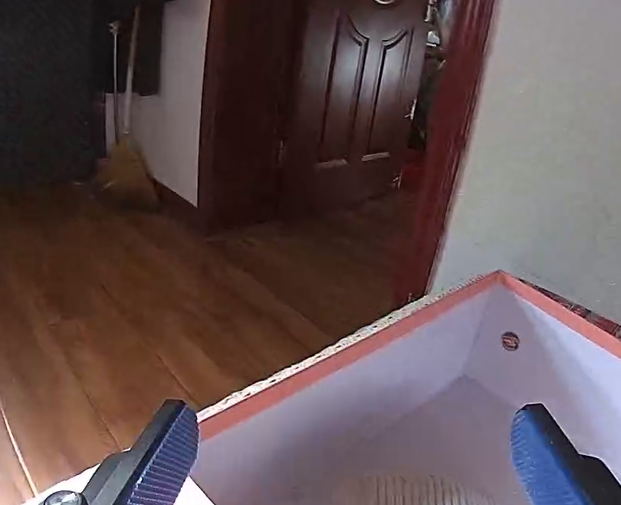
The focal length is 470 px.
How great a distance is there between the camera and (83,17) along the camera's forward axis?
1.657m

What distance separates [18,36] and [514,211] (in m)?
1.909

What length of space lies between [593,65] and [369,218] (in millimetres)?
1318

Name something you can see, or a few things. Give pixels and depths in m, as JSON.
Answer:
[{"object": "dark wooden door", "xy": [370, 28], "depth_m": 1.667}]

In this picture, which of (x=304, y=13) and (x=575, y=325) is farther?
(x=304, y=13)

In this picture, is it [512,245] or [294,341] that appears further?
[294,341]

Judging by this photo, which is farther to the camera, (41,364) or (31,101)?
(31,101)

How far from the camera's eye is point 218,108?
1429 mm

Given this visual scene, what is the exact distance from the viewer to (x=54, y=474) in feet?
2.409

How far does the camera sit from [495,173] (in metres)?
0.794

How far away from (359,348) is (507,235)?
59.4 centimetres

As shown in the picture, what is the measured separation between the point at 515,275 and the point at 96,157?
1.839m

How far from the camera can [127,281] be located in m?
1.331

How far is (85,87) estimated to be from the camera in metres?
1.802

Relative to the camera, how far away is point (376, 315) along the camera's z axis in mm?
1308

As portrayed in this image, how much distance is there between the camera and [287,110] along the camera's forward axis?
1601 millimetres

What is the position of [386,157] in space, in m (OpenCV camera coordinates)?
(0.329, -0.422, 2.056)

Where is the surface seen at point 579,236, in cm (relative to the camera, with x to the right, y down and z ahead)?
(44.6, -3.2, 69.9)
